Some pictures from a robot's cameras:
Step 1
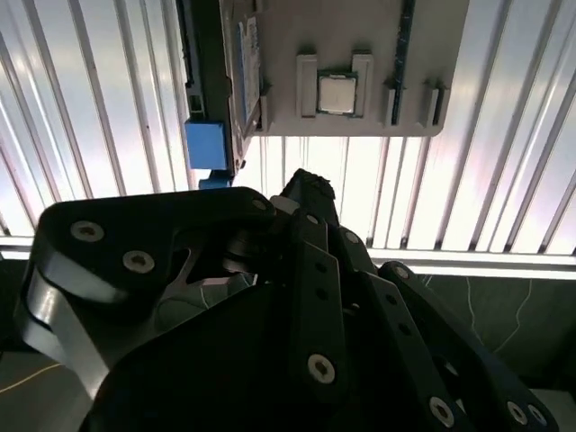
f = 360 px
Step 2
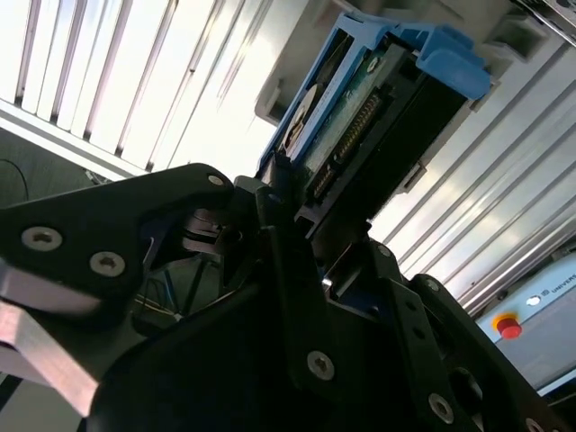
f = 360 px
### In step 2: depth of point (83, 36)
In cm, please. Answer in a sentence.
I'd say 37.0 cm.

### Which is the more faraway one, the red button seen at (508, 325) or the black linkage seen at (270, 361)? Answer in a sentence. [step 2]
It would be the red button.

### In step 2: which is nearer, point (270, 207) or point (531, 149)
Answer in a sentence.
I'd say point (270, 207).

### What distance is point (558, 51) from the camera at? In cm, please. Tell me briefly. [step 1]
About 30.3 cm from the camera.

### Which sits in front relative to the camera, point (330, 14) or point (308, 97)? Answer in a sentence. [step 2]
Point (308, 97) is the nearer one.

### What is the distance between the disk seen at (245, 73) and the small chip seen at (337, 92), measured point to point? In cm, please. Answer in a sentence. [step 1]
That's roughly 11.6 cm.

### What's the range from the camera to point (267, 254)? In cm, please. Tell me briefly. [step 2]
Close to 9.1 cm.

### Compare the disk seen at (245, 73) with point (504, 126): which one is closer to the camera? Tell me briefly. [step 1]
Looks like the disk seen at (245, 73).

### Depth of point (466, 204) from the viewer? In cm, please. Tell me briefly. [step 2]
Close to 45.7 cm.

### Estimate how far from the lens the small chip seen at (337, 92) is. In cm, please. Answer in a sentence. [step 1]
It's roughly 31.3 cm from the lens.

